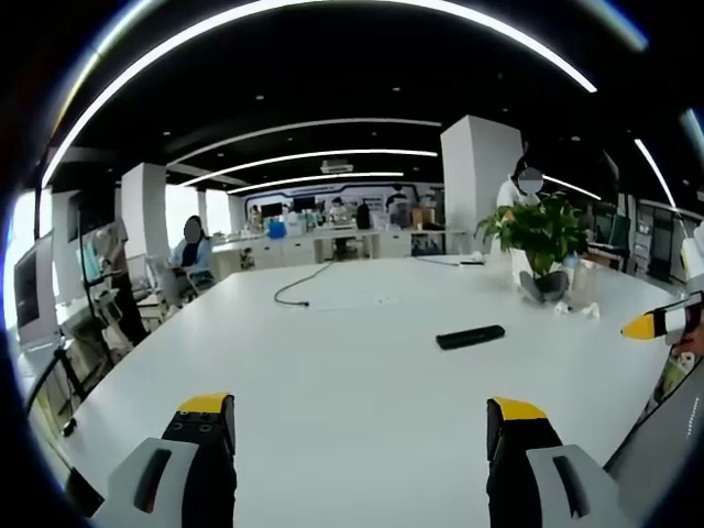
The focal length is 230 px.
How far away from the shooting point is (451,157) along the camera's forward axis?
3.000 metres

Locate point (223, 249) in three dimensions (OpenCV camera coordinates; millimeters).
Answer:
(-1858, -461, 2659)

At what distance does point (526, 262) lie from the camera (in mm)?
617

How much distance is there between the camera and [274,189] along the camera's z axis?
4729mm

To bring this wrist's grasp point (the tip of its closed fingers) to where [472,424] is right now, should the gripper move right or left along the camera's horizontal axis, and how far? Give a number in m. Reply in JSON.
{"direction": "right", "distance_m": 0.135}

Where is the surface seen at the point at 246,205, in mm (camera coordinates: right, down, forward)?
(-2776, -1867, 4792)

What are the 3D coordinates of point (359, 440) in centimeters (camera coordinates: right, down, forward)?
(-0.6, 18.0, 22.4)

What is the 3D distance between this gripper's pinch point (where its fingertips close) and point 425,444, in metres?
0.171

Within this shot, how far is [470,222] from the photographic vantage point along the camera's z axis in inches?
111.96

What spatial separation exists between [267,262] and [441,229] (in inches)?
89.91

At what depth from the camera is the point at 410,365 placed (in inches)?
14.13

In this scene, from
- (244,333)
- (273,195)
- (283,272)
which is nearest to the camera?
(244,333)

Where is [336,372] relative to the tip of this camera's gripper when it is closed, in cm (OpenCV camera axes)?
(-4.2, 9.2, 22.9)

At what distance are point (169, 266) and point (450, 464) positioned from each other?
265.4 cm

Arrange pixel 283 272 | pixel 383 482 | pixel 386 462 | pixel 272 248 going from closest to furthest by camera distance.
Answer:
pixel 383 482
pixel 386 462
pixel 283 272
pixel 272 248

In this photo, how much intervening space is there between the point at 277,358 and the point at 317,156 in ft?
16.903

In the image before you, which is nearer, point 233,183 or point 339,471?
point 339,471

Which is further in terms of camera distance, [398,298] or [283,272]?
[283,272]

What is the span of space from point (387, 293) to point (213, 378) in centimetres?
52.3

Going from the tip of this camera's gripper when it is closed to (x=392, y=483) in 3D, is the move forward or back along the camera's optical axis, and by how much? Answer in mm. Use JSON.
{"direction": "forward", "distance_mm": 41}

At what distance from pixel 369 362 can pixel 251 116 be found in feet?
10.711

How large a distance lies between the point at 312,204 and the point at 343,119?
2353mm

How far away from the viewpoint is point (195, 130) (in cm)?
200.3

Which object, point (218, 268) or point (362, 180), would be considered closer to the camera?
point (218, 268)

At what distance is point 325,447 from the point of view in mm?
215

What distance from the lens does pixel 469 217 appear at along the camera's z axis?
112.40 inches

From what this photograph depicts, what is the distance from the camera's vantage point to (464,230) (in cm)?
299.5
